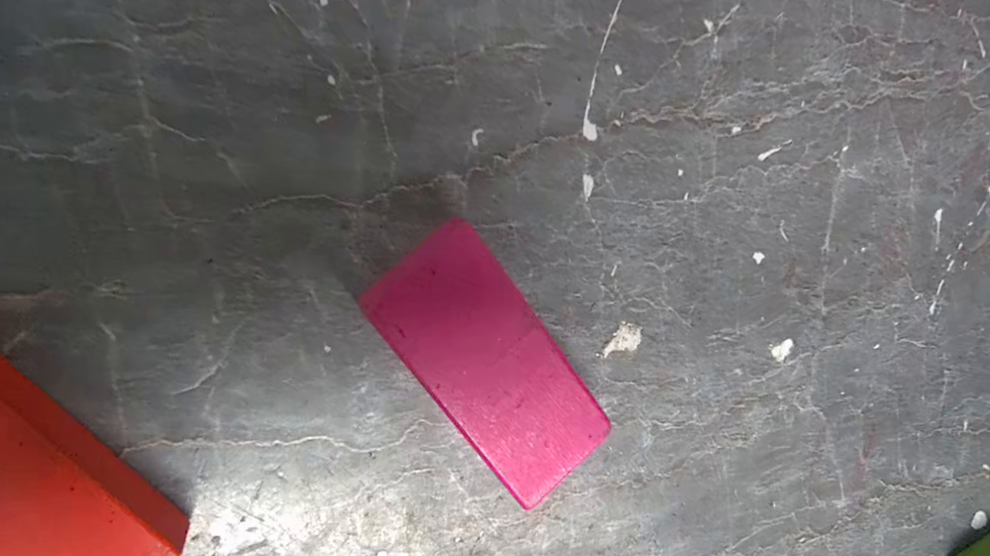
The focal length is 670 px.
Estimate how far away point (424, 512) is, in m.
0.164
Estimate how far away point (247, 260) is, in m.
0.141
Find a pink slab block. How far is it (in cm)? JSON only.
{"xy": [444, 306], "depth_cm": 14.1}
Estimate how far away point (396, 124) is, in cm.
14.6
